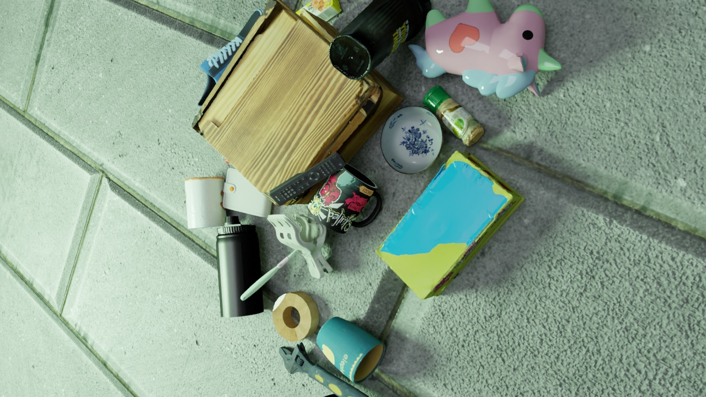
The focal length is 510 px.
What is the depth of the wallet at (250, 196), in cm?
105.0
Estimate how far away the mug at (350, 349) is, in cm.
90.5
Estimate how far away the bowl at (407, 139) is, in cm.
85.5
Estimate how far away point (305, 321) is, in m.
0.98
